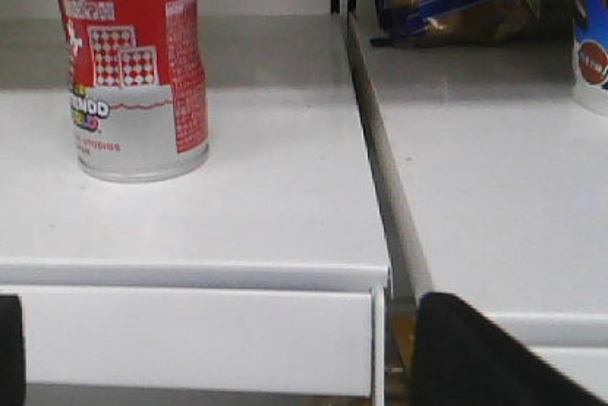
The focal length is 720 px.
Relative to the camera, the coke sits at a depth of 10 inches.
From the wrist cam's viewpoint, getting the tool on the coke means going up.
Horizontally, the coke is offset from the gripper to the left.
